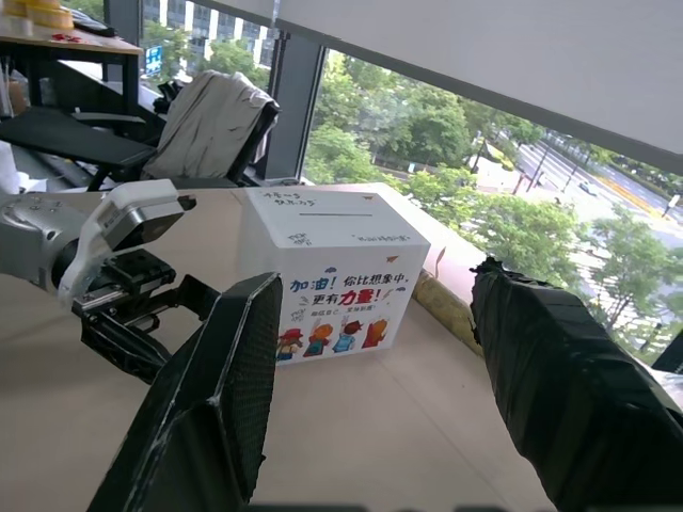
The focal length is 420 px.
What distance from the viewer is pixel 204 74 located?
46.61 inches

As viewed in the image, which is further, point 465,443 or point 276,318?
point 465,443

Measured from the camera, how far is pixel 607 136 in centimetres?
66.0

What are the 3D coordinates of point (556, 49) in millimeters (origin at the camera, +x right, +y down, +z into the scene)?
(375, -329, 687)

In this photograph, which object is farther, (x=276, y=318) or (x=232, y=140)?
(x=232, y=140)

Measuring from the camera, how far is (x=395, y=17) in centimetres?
88.8

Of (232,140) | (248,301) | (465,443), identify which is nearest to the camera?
(248,301)

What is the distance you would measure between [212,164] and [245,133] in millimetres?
128

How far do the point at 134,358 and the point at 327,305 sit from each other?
221 mm

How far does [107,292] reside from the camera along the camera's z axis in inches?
12.10

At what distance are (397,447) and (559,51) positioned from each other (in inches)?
26.35

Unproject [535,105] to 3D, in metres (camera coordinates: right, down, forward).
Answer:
(0.354, -0.247, 0.718)

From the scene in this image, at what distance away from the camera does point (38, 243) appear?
313mm

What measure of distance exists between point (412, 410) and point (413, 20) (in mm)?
767

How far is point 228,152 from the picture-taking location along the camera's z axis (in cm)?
117.9

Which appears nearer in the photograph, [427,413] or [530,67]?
[427,413]

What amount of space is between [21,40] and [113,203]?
1323 millimetres

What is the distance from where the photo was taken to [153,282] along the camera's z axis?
0.33m

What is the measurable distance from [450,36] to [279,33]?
0.59 metres

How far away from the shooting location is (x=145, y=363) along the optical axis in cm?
29.5

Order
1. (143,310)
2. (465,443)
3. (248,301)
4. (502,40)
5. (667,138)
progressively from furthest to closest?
(502,40)
(667,138)
(465,443)
(143,310)
(248,301)

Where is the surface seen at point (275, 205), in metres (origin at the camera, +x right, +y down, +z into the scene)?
(-0.065, -0.049, 0.485)

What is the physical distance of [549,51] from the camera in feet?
2.28
